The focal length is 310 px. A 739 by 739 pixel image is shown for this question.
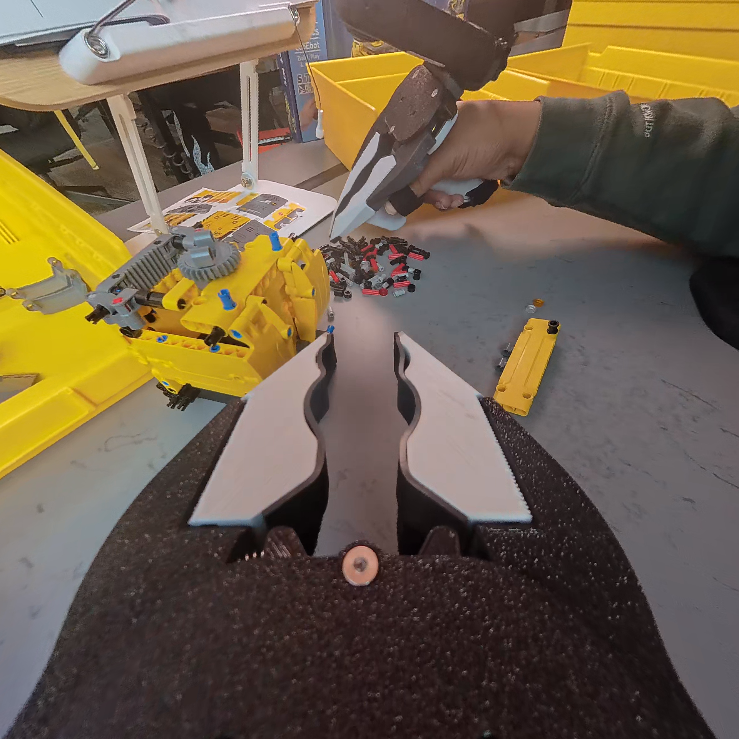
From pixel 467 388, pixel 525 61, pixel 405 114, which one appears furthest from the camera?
pixel 525 61

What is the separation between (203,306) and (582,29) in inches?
31.34

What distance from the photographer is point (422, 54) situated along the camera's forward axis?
21.1 cm

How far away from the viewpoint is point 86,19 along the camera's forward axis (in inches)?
6.93

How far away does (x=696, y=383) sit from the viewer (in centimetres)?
22.0

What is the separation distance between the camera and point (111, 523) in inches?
6.93

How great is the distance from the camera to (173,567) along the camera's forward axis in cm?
5.5

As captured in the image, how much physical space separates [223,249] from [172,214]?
12.94 inches

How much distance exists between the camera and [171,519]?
0.06 m

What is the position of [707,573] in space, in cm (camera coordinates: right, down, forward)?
(16.6, 10.0, 15.3)

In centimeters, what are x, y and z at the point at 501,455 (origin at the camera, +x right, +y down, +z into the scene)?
(3.3, 2.1, 7.7)

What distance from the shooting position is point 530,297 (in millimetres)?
282

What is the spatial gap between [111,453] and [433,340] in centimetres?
24.0

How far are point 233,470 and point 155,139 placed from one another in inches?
72.17

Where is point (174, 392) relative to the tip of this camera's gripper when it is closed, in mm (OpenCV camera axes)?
(-132, 30, 56)

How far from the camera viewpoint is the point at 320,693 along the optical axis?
0.130 feet

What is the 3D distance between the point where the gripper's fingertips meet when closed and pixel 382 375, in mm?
85

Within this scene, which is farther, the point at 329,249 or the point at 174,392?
the point at 329,249

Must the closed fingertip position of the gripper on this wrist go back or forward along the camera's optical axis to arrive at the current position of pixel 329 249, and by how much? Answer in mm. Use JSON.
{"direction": "forward", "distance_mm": 183}

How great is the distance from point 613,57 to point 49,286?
0.77 metres

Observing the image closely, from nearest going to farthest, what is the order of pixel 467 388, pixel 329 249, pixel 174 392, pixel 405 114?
pixel 467 388 < pixel 174 392 < pixel 405 114 < pixel 329 249

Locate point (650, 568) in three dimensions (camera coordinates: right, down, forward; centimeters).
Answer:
(14.0, 9.9, 15.5)

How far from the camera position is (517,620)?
0.05 m

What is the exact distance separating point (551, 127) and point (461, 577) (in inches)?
12.63

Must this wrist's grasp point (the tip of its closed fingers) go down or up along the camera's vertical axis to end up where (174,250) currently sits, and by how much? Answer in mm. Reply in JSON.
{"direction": "up", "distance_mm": 56}

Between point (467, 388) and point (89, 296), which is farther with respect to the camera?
point (89, 296)

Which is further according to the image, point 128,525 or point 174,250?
point 174,250
